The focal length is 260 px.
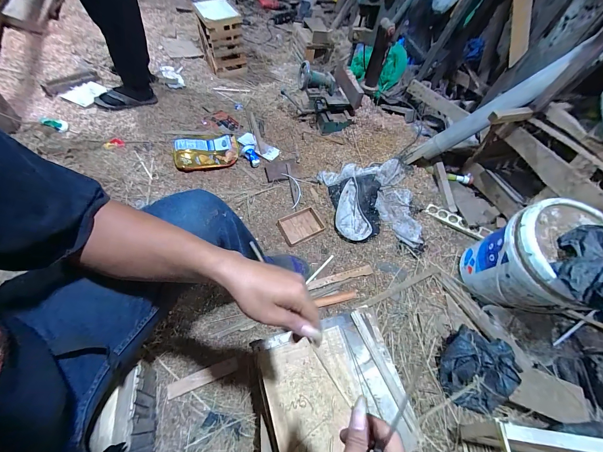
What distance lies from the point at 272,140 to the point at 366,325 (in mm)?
987

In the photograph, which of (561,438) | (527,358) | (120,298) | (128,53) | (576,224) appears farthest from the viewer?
(128,53)

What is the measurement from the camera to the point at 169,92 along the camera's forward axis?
57.60 inches

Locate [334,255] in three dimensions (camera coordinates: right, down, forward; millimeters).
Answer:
(128, 117, 1008)

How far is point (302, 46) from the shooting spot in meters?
1.767

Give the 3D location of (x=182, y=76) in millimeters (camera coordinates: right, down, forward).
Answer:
(-718, -905, 1560)

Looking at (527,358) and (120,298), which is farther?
(527,358)

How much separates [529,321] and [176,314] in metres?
1.171

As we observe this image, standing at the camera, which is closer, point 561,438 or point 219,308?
point 561,438

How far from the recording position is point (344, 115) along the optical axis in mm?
1266

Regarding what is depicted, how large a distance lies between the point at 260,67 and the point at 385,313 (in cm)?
171.4

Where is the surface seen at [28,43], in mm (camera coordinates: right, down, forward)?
(-1477, -988, 1397)

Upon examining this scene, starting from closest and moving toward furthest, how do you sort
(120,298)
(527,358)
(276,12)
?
(120,298)
(527,358)
(276,12)

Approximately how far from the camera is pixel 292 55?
6.134ft

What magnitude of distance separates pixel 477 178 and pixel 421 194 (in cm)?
28.5

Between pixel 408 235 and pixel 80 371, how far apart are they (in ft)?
3.358

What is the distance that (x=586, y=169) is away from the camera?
81.7 cm

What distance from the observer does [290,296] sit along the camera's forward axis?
0.314 meters

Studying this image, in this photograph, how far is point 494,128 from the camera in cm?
111.4

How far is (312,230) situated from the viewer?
3.426 ft

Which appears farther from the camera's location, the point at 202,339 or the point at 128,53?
the point at 128,53

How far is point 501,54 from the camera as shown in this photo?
149.4 centimetres

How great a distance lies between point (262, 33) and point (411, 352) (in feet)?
7.724
